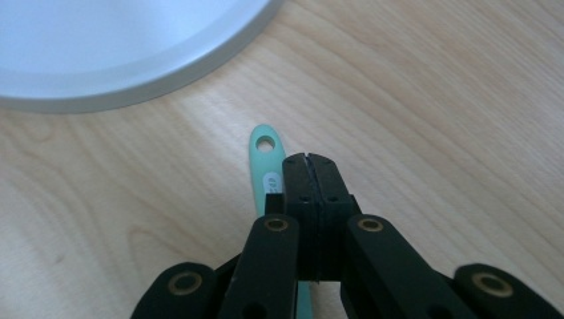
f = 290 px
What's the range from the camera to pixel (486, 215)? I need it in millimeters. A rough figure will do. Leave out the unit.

120

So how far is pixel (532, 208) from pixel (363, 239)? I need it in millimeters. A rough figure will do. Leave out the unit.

104

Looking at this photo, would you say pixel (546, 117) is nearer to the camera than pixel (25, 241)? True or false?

false

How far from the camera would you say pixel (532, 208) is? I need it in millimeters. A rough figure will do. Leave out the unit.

121

